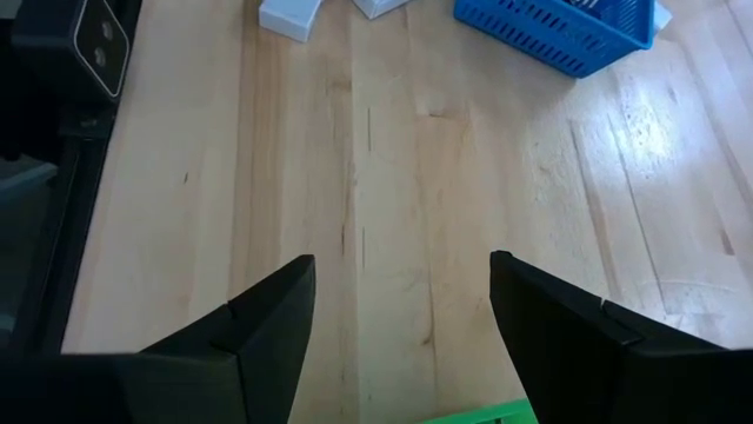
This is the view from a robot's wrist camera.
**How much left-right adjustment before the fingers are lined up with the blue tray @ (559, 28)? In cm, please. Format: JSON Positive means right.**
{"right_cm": 13.0}

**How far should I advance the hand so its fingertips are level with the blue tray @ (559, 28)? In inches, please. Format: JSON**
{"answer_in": 8.8}

